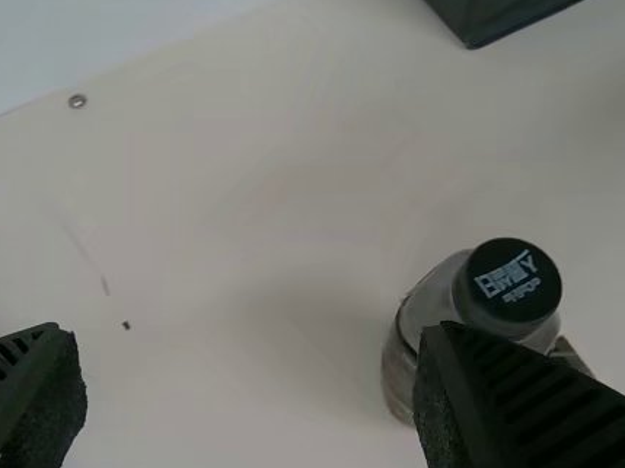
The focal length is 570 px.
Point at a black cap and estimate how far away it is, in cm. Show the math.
Position in the image: (509, 280)
Edges: (458, 283), (561, 283)
Size in pixels = 561 − 458 = 103 px
Real size ≈ 4.0 cm
Depth = focal length × real size / size in pixels = 570 × 4.0 / 103 = 22.1 cm
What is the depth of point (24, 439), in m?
0.091
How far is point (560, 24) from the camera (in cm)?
49.9
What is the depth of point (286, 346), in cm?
38.6
